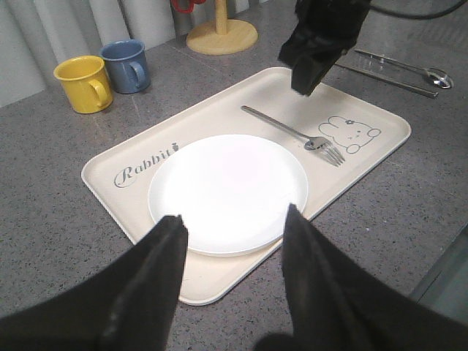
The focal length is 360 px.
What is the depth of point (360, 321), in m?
0.067
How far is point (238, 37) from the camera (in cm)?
73.3
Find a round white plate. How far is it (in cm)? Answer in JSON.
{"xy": [231, 186], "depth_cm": 43.1}
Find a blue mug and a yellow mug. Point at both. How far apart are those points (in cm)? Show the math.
Blue mug: pixel (124, 58), depth ≈ 57.0 cm
Yellow mug: pixel (82, 76), depth ≈ 58.4 cm
Offset in the image plane ≈ 7.7 cm
Depth offset = 58.4 - 57.0 = 1.4 cm
Total distance = √(offset in the image plane² + depth offset²) = √(7.7² + 1.4²) = 7.8 cm
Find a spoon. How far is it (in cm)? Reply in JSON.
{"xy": [439, 78], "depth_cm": 57.6}
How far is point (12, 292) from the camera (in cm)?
35.7
